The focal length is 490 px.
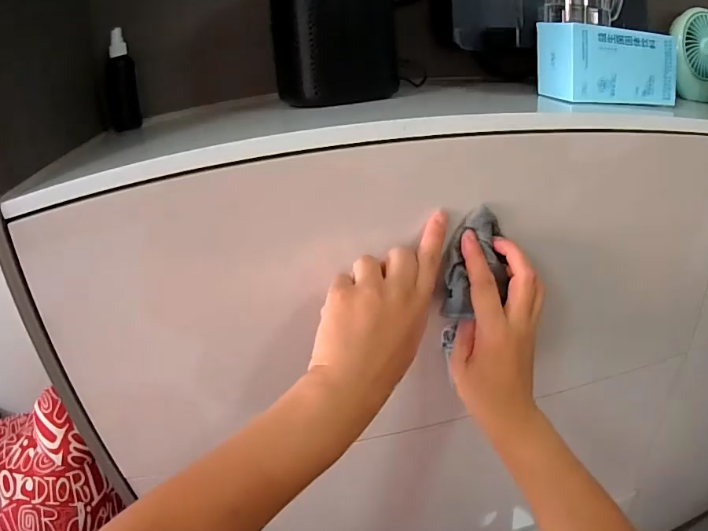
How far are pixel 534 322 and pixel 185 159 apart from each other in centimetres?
29.4

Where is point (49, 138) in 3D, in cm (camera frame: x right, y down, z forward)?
(-37.0, -15.9, 48.7)

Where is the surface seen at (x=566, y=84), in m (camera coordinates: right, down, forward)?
(0.198, -0.179, 0.413)

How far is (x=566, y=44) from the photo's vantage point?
0.393 meters

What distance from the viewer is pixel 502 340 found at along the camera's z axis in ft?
1.176

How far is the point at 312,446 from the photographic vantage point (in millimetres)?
275

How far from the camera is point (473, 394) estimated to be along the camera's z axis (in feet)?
1.235

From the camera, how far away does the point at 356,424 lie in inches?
11.74

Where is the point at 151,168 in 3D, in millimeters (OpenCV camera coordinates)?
(-137, -67, 302)

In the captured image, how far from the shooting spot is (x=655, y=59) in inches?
15.84

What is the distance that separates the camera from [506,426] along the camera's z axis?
0.358 metres

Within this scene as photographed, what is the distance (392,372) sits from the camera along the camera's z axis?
1.043ft

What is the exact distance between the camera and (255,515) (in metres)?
0.252
